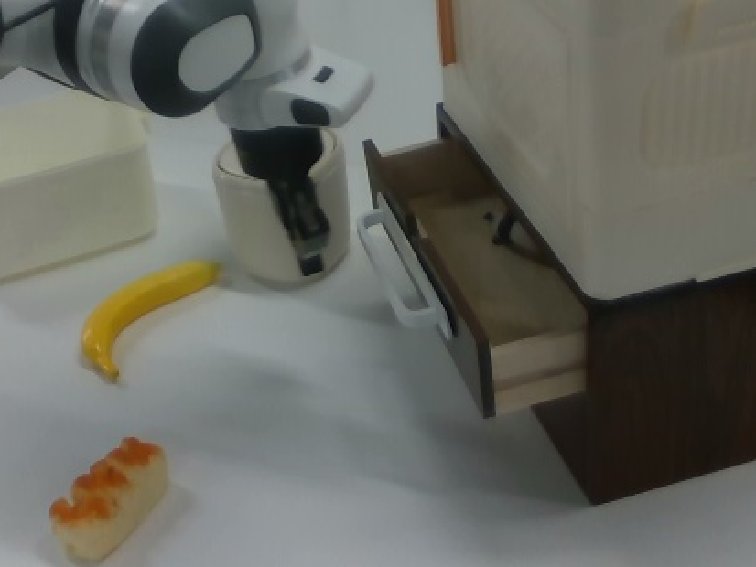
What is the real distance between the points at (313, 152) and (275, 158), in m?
0.035
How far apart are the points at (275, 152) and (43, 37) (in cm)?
20.3
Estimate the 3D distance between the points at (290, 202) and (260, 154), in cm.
5.1
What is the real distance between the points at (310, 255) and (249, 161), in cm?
12.5
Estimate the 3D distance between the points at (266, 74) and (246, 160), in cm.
9.2
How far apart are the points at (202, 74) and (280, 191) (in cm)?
19.3
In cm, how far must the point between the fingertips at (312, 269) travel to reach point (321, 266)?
1.9
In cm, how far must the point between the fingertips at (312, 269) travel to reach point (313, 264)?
2.1
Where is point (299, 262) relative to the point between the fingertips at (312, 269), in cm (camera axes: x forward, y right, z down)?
-1.8, -1.2, -0.7
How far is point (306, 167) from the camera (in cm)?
91.0
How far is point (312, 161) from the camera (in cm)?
91.2
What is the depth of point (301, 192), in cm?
92.1
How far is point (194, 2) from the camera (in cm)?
76.3
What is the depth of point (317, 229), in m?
0.916
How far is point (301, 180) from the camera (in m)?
0.913
